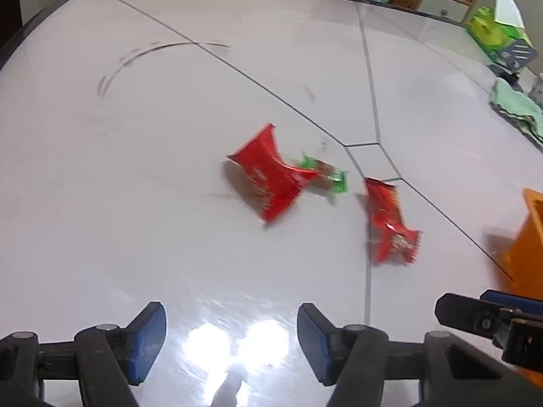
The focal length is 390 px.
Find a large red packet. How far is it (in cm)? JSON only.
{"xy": [269, 177], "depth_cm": 27.0}
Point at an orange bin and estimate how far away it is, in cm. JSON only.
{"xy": [537, 226], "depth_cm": 25.8}
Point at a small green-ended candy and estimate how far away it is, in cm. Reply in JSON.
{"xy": [323, 175], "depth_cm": 30.0}
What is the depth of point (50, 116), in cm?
29.7
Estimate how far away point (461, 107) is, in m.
0.461
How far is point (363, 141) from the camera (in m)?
0.359
